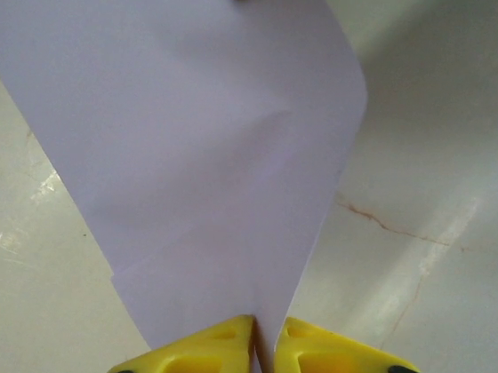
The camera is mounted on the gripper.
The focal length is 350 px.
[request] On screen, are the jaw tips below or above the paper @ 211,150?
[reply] below
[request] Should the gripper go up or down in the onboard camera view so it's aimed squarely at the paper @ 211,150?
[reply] up
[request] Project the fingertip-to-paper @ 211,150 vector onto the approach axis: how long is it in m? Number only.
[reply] 0.035
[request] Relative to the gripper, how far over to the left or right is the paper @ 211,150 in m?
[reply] left 0.016
